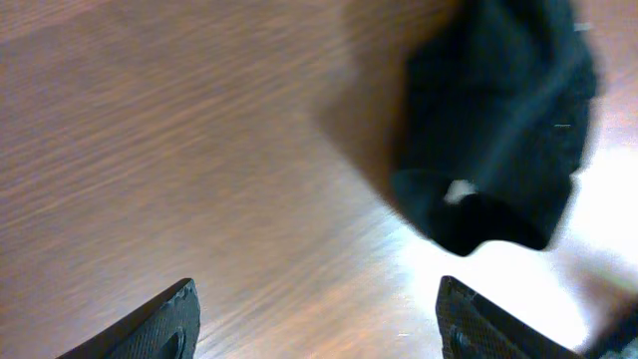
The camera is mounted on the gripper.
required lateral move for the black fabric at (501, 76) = right
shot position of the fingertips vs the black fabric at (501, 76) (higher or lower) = lower
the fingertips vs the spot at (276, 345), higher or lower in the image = higher
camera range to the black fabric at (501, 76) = 10.1 inches
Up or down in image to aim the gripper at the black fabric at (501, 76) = up
